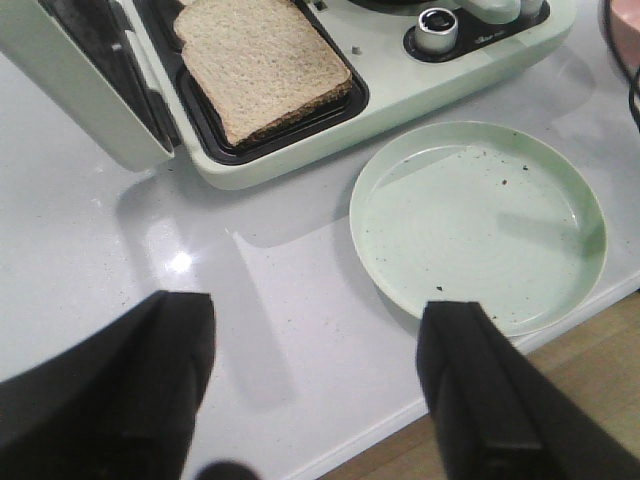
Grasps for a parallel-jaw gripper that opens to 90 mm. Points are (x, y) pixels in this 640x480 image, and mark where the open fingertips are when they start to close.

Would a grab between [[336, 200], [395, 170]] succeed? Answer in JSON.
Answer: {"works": false, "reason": "slips"}

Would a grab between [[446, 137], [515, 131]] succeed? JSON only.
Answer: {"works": false, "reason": "finger_hits_object"}

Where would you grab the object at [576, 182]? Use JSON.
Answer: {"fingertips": [[350, 175], [387, 188]]}

